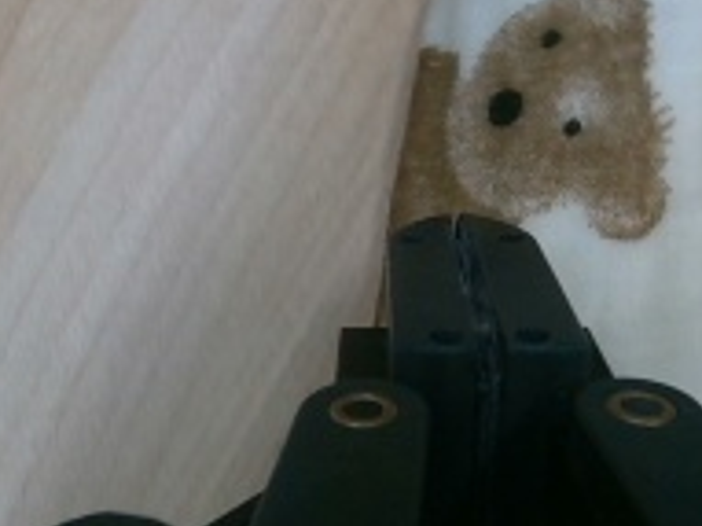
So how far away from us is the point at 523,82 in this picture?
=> ~12.0 cm
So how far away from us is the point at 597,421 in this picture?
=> ~7.3 cm
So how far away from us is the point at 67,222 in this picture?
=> ~12.0 cm
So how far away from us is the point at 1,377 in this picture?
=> ~11.4 cm
